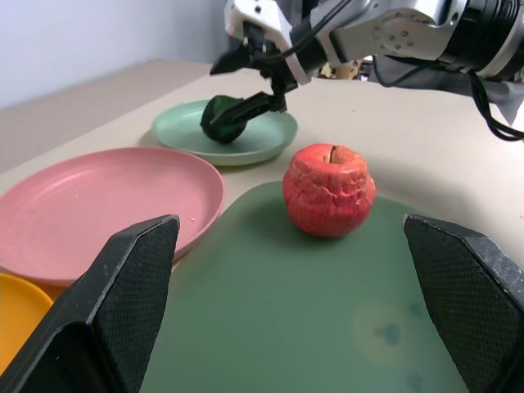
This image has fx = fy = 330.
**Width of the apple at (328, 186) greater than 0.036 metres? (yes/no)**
Yes

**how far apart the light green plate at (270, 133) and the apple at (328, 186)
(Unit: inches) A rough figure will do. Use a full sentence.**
In the real scene, the light green plate at (270, 133) and the apple at (328, 186) are separated by 9 inches, point to point.

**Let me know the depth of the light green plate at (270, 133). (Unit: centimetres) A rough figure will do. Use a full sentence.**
The camera sees the light green plate at (270, 133) at a depth of 46 centimetres.

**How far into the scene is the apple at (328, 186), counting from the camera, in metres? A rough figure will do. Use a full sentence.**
The apple at (328, 186) lies at roughly 0.24 metres from the camera.

